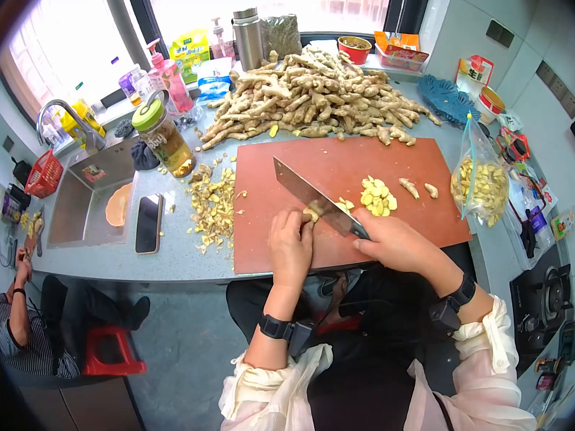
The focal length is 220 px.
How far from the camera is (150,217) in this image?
46.4cm

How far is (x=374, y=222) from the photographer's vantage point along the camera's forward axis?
294 millimetres

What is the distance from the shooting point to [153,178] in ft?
1.674

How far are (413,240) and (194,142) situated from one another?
1.849 feet

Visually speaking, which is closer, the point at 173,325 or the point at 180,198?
the point at 180,198

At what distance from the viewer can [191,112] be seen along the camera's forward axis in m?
0.587

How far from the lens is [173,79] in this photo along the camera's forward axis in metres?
0.496

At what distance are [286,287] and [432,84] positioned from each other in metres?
0.854

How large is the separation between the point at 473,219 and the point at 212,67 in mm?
895

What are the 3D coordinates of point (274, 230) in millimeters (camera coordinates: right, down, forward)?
(-21, 25, 368)

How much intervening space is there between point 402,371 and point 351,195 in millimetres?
445

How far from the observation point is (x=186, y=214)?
18.24 inches

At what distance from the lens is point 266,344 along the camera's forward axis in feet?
1.075

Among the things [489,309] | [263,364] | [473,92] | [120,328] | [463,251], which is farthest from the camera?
[120,328]

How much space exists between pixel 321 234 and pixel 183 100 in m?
0.572

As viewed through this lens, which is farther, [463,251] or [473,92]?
[473,92]

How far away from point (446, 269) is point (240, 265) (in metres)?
0.349

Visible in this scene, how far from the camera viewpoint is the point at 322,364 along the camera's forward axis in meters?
0.390

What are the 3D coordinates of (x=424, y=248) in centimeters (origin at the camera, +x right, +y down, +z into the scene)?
(18.2, 4.6, 25.1)

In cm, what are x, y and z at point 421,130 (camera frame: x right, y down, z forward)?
(38.6, -24.8, 52.0)

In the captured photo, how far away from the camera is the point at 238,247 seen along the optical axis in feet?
1.373

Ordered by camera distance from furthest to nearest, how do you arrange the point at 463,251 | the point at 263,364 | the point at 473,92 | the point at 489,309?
the point at 473,92 → the point at 463,251 → the point at 263,364 → the point at 489,309

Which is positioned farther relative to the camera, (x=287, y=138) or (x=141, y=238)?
(x=287, y=138)
